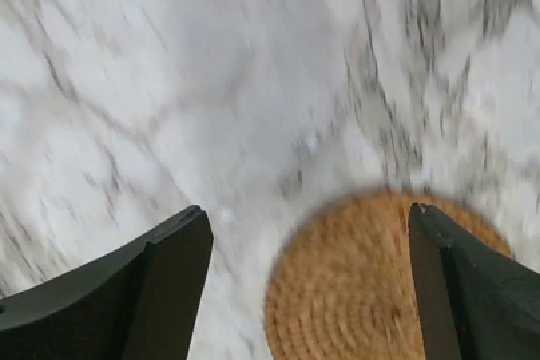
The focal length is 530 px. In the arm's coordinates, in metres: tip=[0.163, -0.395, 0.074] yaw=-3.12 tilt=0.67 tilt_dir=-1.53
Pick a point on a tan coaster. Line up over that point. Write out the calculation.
Tan coaster: pixel (342, 325)
Spot straight below the gripper: (315, 169)
Gap right in the picture ≈ 0.011 m
Gap up in the picture ≈ -0.067 m
Picture right, in the arm's axes = (cos(yaw), sin(yaw)) = (cos(-3.12), sin(-3.12)) = (-1.000, -0.022)
Picture up, in the arm's axes = (-sin(yaw), cos(yaw)) = (0.022, -1.000)
Move = gap right * picture right + gap up * picture up = 0.011 * (-1.000, -0.022) + (-0.067) * (0.022, -1.000) = (-0.012, 0.067) m
Target = tip + move = (0.163, -0.395) + (-0.012, 0.067) = (0.151, -0.328) m
Length of the move = sqrt((-0.012)^2 + 0.067^2) = 0.068 m
Lined up before moving (within 0.02 m)? 0.068 >= 0.02, so no
